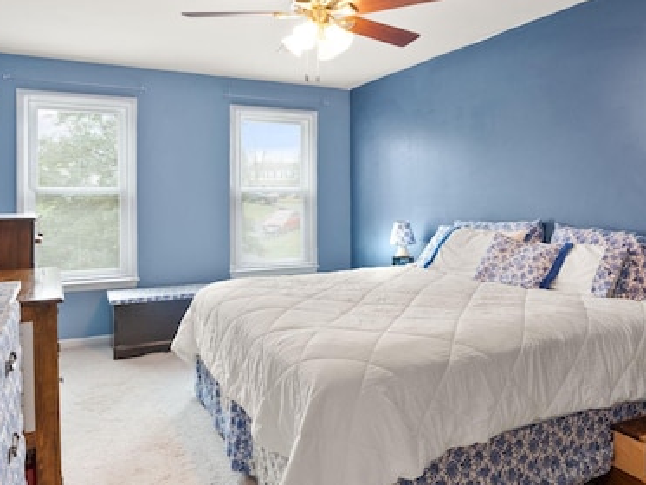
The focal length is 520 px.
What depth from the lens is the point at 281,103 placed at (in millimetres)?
5285

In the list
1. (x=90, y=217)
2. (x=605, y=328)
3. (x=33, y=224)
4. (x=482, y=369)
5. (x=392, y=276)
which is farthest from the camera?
(x=90, y=217)

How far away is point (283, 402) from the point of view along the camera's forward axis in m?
1.87

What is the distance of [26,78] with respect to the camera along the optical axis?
4255 millimetres

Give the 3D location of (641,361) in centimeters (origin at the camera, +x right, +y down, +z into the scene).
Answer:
(142, 52, 235)

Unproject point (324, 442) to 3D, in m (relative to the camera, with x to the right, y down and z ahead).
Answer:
(0.01, 0.62, 1.69)

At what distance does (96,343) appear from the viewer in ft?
15.3

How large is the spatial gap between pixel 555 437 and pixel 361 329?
895mm

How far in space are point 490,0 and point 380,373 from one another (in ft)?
7.97

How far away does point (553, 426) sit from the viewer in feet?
7.06

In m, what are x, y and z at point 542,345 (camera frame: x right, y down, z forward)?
(0.88, 0.41, 2.11)

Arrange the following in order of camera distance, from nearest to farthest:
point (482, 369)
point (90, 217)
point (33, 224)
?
point (482, 369) → point (33, 224) → point (90, 217)

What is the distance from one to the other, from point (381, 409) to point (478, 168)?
9.02 ft

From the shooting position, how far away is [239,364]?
7.51 ft

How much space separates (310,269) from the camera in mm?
5609

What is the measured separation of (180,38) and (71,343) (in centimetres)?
271

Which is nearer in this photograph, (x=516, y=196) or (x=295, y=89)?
(x=516, y=196)

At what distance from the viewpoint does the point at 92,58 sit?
4.31 meters

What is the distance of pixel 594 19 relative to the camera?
3.06 meters

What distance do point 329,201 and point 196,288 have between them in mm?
1760

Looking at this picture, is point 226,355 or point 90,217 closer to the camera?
point 226,355

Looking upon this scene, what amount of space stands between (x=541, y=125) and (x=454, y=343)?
2125 mm

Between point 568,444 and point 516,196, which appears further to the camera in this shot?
point 516,196
